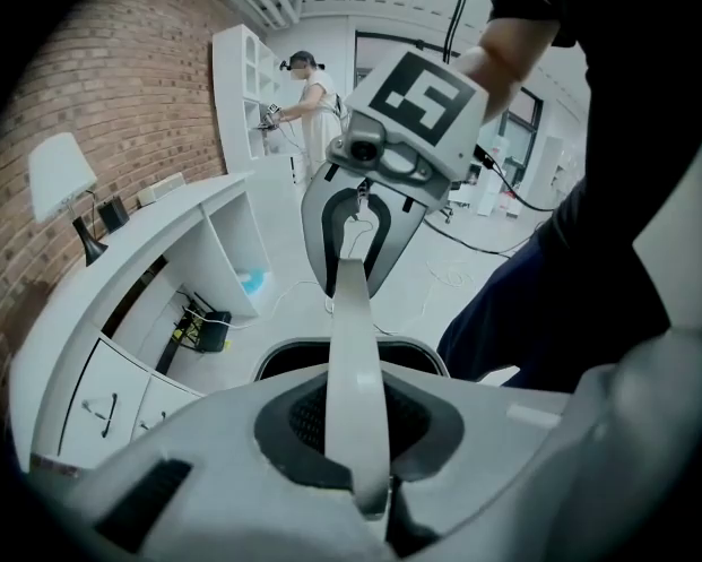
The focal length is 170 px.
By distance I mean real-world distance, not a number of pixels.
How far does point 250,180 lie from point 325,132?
74.5 cm

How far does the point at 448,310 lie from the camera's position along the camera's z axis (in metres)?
1.03

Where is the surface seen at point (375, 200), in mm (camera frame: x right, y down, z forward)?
(21, -68, 134)

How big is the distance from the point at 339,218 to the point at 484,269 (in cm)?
171.5

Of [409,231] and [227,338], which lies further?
[227,338]

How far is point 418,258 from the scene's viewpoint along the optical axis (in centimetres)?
142.0

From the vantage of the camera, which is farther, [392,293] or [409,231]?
[392,293]

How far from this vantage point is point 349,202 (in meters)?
0.15

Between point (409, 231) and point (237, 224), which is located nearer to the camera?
point (409, 231)

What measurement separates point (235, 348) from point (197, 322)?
0.35m

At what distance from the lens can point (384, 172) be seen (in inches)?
4.50

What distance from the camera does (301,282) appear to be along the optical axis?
3.910 feet

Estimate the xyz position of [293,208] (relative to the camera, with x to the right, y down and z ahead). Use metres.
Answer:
(-0.519, -0.650, 1.420)

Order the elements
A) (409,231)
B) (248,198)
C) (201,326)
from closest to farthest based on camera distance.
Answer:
(409,231), (248,198), (201,326)

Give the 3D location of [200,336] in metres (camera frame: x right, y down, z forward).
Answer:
(-0.887, 0.333, 0.796)

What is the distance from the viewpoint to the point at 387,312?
101.8 centimetres

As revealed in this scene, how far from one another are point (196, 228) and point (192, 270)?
0.30 m

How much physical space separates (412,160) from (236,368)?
3.454 feet

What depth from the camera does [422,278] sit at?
1.24 metres

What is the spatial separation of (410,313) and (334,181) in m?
1.01

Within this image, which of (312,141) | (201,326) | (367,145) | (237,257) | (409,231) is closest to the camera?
(367,145)

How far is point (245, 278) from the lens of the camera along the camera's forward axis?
1.05 m

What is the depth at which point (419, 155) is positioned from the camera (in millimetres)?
99
